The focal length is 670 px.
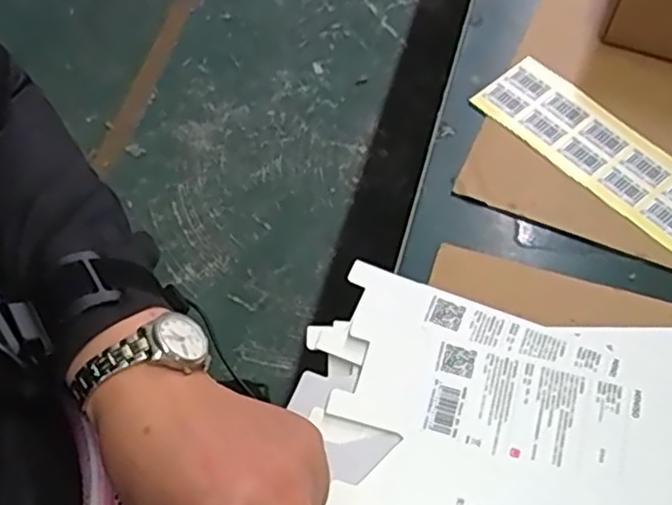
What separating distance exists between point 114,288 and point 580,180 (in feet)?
0.980

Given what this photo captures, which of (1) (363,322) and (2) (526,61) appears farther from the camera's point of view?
(2) (526,61)

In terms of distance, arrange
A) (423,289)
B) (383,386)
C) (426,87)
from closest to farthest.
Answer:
(383,386) → (423,289) → (426,87)

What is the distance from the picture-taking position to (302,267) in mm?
1290

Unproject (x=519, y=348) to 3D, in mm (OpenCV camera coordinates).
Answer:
(98, 52, 360)

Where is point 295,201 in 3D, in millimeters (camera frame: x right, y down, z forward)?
(-82, -95, 1373)

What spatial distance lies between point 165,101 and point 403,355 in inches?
50.63

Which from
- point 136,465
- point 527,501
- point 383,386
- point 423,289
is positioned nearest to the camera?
point 136,465

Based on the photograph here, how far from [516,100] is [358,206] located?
898 mm

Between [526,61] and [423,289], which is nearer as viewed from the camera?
[423,289]

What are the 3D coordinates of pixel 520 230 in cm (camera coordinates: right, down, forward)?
(11.3, -1.1, 42.7)

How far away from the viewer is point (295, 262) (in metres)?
1.295

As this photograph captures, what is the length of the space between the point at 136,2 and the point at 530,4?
1.429 meters

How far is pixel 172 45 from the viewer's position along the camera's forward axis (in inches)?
64.85

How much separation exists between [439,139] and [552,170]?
7.5cm

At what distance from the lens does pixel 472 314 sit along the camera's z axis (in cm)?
37.2

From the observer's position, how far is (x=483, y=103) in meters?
0.481

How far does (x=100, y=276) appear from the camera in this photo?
1.027ft

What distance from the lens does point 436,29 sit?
1641mm

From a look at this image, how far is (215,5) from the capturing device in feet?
5.585

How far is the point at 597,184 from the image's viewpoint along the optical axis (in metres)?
0.444

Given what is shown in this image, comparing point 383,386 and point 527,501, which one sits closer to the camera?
point 527,501

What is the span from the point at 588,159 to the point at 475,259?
0.369 feet
